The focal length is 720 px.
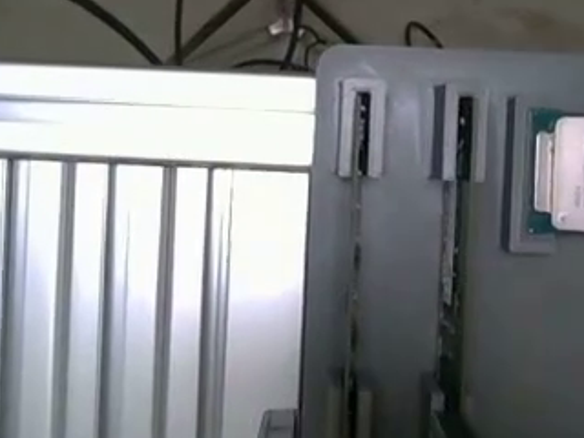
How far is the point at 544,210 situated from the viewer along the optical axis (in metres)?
0.262

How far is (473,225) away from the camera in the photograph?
0.898 ft

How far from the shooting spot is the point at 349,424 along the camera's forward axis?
26.4cm

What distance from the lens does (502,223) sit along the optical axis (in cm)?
27.2

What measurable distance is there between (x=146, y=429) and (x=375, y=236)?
117mm

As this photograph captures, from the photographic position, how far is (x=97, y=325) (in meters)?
0.286

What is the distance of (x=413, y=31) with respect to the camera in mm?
1090

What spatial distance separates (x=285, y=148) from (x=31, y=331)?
122 millimetres

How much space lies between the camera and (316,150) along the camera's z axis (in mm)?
275

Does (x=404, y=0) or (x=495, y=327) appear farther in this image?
(x=404, y=0)

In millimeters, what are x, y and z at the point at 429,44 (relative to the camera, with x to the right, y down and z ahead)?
(214, -271, 1094)

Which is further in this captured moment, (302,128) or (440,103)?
(302,128)

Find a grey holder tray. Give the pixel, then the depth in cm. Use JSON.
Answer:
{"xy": [548, 354], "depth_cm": 27.8}

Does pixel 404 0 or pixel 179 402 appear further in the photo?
pixel 404 0

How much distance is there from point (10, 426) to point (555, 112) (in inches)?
9.50

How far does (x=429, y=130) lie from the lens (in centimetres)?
27.0

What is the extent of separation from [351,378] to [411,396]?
0.100 ft

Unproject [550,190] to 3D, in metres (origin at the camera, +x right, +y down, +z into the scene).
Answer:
(0.094, -0.010, 0.260)
